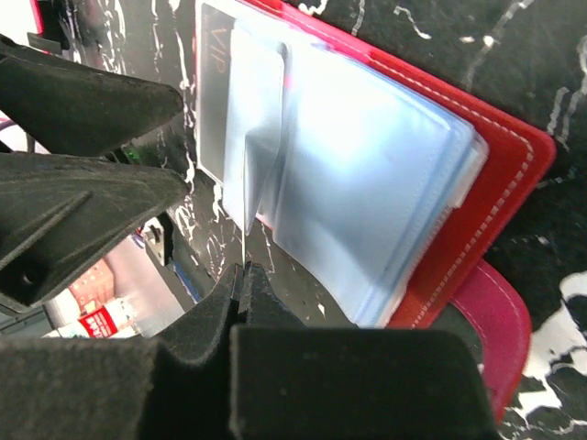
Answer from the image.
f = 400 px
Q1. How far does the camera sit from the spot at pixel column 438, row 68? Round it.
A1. 11 cm.

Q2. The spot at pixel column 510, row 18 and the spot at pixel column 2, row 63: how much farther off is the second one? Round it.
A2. 7 cm.

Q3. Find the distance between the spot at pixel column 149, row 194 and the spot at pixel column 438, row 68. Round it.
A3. 10 cm.

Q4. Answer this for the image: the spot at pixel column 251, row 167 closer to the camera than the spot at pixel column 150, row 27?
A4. Yes.

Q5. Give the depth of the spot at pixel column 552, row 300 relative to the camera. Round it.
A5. 11 cm.

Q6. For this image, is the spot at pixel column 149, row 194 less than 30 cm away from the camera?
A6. Yes.

